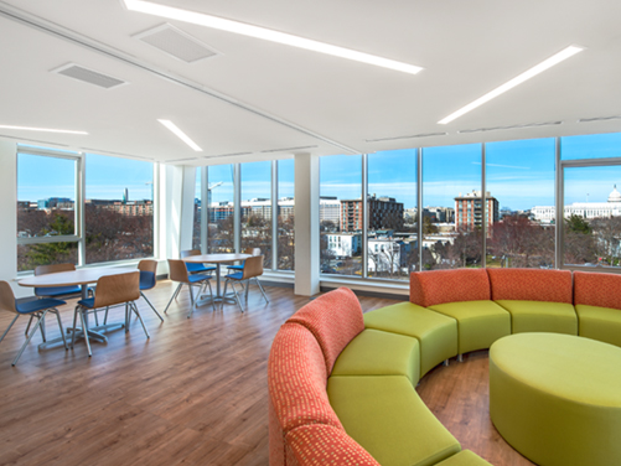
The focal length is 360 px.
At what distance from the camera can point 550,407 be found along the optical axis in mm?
1669

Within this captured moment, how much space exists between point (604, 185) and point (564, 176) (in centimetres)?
49

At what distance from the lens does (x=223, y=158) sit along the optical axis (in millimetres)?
6642

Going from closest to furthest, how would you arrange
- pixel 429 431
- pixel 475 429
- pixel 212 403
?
pixel 429 431
pixel 475 429
pixel 212 403

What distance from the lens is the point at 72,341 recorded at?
4225 millimetres

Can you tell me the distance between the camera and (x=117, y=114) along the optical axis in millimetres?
4077

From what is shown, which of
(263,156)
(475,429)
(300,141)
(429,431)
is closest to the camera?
(429,431)

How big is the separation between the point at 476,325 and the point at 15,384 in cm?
385

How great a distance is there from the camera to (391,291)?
18.4 feet

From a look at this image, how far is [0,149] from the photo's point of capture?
608cm

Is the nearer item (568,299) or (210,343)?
(568,299)

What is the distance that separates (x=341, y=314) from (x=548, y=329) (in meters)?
2.05

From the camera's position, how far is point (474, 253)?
16.5 ft

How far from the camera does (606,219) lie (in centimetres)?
402

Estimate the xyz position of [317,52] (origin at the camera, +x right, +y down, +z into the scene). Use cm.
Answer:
(10, -114, 228)

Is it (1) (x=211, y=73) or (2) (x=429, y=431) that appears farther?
(1) (x=211, y=73)

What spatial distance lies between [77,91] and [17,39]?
0.92m

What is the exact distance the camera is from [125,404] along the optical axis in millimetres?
2880

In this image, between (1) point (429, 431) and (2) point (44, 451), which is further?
(2) point (44, 451)

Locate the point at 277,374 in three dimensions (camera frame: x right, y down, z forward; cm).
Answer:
(-10, 58, 152)

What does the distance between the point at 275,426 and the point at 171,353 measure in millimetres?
2769

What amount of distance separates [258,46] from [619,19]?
6.63 ft

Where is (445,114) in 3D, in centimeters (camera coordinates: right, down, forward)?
(140, -118, 334)
